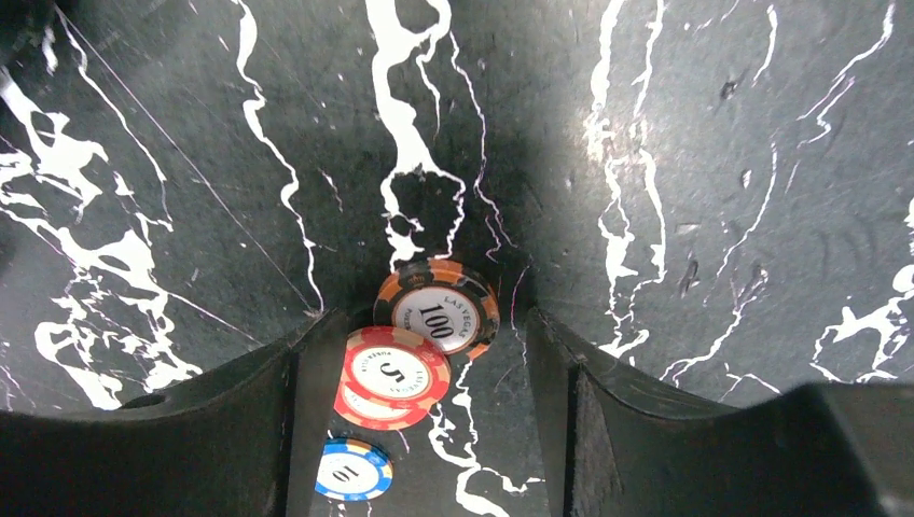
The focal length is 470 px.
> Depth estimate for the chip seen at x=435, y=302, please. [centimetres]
I'd estimate 14.3 centimeters.
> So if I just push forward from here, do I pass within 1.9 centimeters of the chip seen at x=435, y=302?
Yes.
